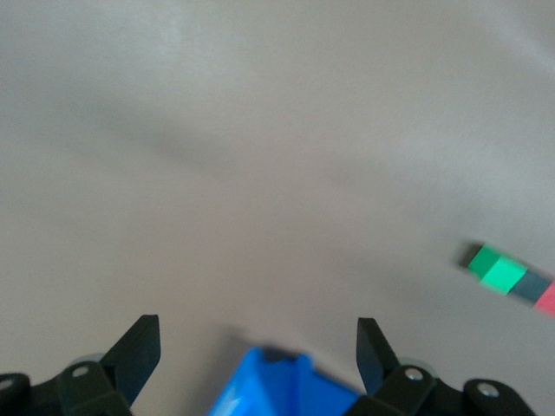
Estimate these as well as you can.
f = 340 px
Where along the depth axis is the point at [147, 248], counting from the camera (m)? About 0.387 metres from the camera.
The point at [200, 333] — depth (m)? It's about 0.416 metres away.
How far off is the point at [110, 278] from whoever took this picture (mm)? Close to 401 millimetres.
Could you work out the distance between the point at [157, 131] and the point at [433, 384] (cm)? approx 33.3 centimetres
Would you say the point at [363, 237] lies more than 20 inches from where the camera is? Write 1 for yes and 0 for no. 0
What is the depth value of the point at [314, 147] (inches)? Approximately 13.7 inches.
